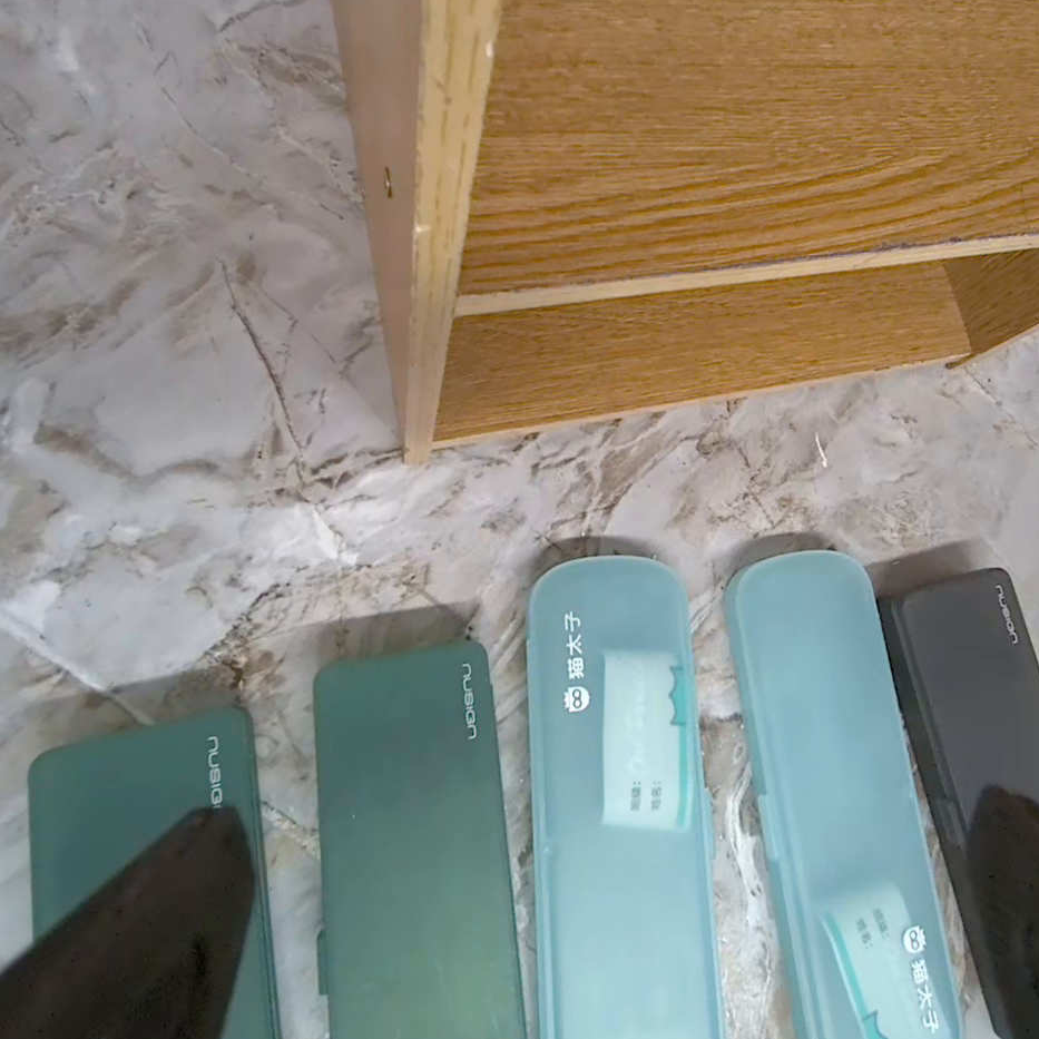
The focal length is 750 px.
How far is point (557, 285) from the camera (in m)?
0.194
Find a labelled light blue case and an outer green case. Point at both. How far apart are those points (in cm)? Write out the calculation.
Labelled light blue case: pixel (627, 956), depth ~ 29.8 cm
Outer green case: pixel (419, 941), depth ~ 27.4 cm
Gap in the image plane ~ 7.9 cm
Depth gap = 29.8 - 27.4 = 2.4 cm
Total distance = sqrt(gap in the image plane**2 + depth gap**2) = sqrt(7.9**2 + 2.4**2) = 8.3 cm
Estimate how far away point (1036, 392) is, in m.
0.446
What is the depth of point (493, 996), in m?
0.277
